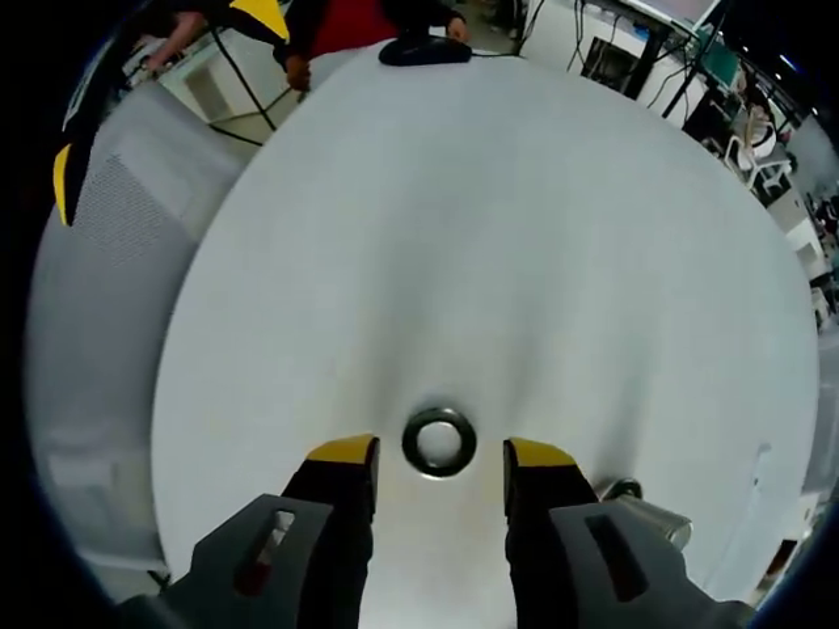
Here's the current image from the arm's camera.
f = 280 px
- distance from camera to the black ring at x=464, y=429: 12.4 cm.
